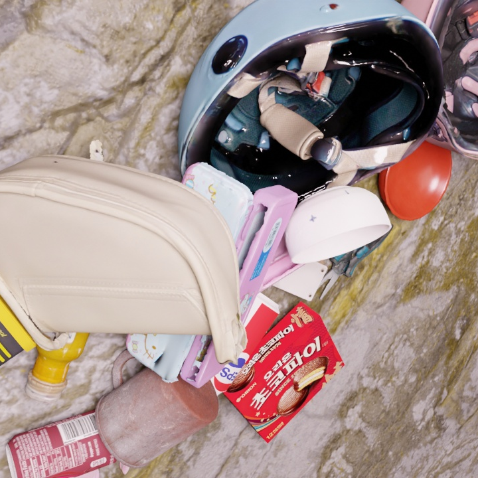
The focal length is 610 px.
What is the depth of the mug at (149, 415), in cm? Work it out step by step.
Endpoints: (111, 373), (217, 415)
Actual size ≈ 12.5 cm
Apparent size = √((217 - 111)² + (415 - 373)²) = 114 px
Distance = focal length · actual size / apparent size = 610 · 12.5 / 114 = 66.9 cm
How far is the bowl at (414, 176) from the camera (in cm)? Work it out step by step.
Endpoints: (383, 201), (451, 153)
Actual size ≈ 11.2 cm
Apparent size = √((451 - 383)² + (201 - 153)²) = 83 px
Distance = focal length · actual size / apparent size = 610 · 11.2 / 83 = 82.3 cm
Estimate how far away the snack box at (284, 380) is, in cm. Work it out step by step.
Endpoints: (327, 328), (242, 414)
Actual size ≈ 16.0 cm
Apparent size = √((327 - 242)² + (414 - 328)²) = 121 px
Distance = focal length · actual size / apparent size = 610 · 16.0 / 121 = 80.7 cm
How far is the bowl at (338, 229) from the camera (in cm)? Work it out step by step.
Endpoints: (285, 243), (384, 206)
Actual size ≈ 10.6 cm
Apparent size = √((384 - 285)² + (243 - 206)²) = 106 px
Distance = focal length · actual size / apparent size = 610 · 10.6 / 106 = 61.0 cm
